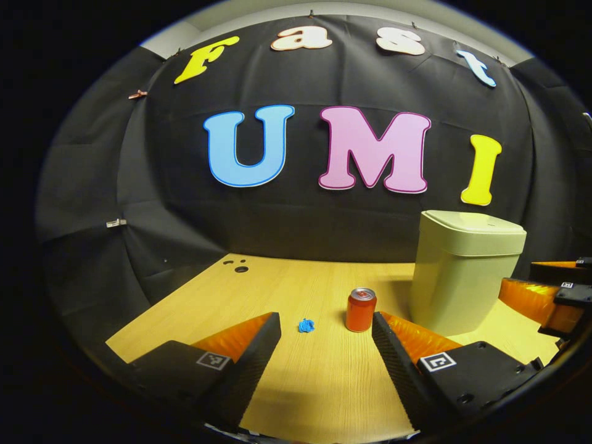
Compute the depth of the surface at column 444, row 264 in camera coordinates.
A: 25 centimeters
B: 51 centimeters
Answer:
A
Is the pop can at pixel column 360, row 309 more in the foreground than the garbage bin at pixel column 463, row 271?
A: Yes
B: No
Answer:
B
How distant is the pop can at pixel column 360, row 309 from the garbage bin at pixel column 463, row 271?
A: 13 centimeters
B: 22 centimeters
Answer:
B
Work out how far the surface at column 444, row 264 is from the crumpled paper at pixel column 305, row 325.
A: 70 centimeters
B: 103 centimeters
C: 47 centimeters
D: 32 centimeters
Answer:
D
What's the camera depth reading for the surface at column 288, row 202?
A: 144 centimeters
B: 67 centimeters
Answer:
B
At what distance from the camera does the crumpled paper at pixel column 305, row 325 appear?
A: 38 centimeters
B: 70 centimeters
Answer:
A
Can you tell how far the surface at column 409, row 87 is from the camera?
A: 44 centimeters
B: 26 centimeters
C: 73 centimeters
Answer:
A
